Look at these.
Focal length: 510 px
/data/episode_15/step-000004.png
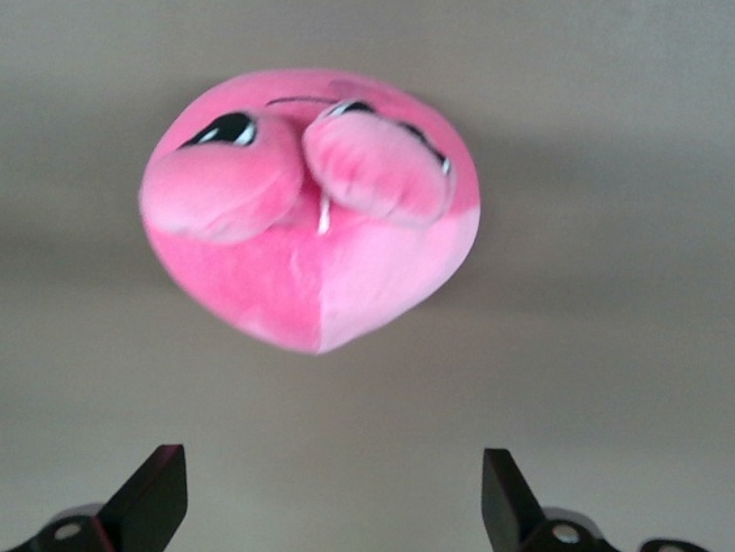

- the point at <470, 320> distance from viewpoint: 40.2 cm
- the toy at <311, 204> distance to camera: 20.4 cm
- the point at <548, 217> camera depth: 36.7 cm
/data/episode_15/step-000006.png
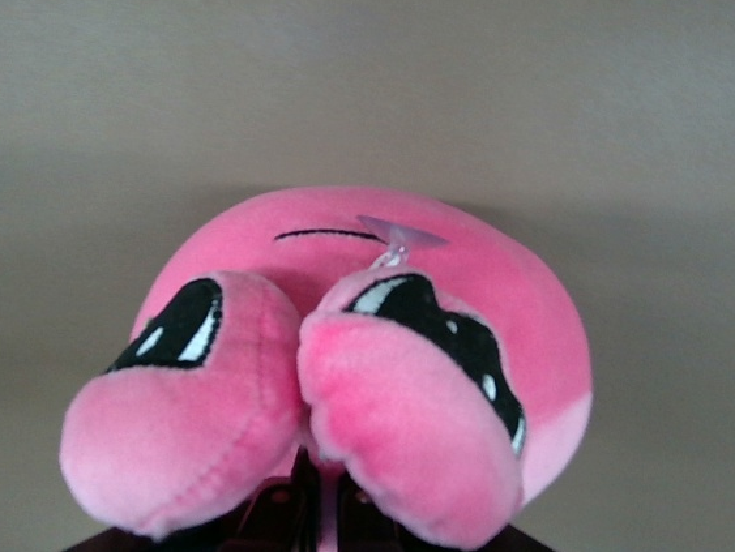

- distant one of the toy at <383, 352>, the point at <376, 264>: The point at <376, 264>
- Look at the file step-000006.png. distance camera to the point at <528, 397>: 18.9 cm
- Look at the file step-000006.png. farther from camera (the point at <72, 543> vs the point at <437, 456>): The point at <72, 543>
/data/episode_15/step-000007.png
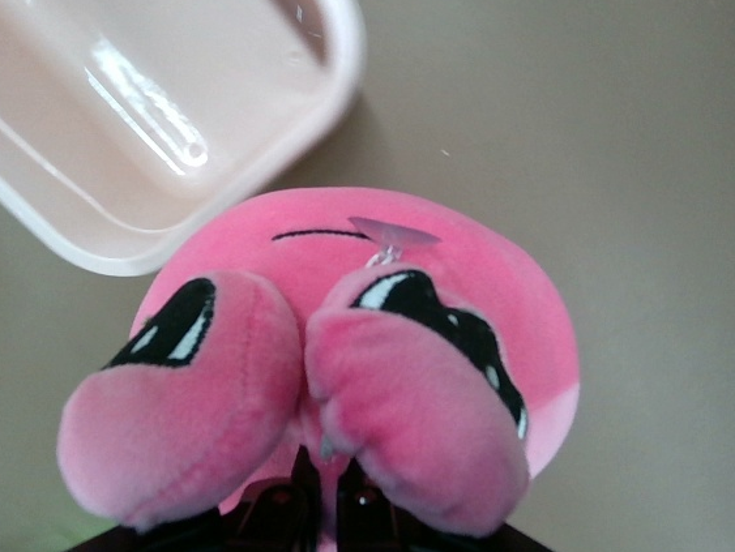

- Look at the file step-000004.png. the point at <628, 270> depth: 38.7 cm
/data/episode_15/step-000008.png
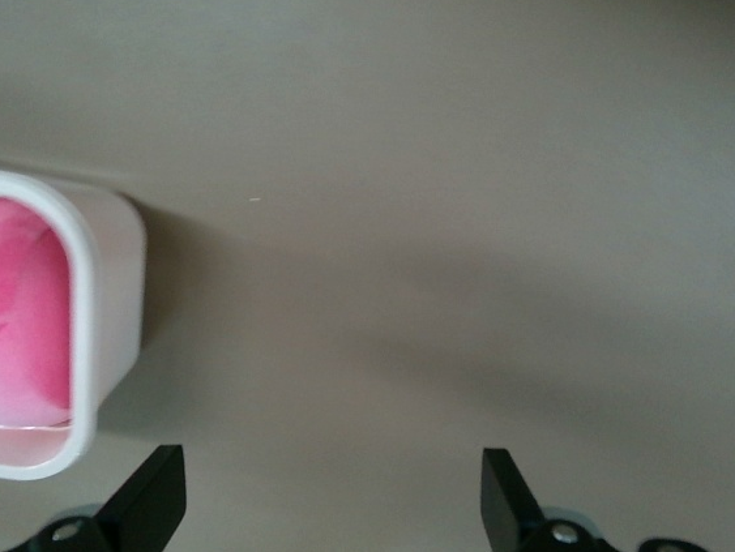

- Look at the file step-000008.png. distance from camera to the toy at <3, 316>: 38.5 cm
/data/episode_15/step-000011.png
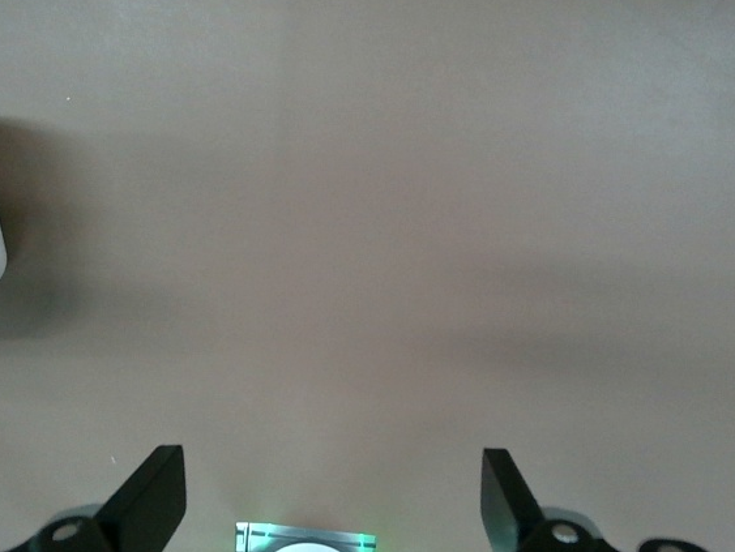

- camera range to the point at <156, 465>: 13.4 cm
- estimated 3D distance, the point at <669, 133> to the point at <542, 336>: 26.5 cm
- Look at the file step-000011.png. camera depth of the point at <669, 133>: 54.2 cm
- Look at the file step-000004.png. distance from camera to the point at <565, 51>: 32.1 cm
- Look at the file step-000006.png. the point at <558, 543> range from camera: 31.5 cm
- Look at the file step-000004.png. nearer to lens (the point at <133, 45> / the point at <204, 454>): The point at <133, 45>
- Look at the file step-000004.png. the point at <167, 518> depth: 13.8 cm
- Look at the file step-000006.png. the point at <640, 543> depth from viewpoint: 31.4 cm
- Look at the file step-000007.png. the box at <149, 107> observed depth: 41.7 cm
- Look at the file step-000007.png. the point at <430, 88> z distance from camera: 40.3 cm
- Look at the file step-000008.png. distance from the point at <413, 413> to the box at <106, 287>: 31.3 cm
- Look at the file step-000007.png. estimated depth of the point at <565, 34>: 38.4 cm
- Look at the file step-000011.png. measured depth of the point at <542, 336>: 61.1 cm
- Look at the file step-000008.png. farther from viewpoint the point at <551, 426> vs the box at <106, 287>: The point at <551, 426>
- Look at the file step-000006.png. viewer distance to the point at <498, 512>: 8.4 cm
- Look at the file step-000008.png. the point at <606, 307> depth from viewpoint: 48.6 cm
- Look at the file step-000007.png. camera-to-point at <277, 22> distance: 38.7 cm
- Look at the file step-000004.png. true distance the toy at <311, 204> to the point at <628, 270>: 29.1 cm
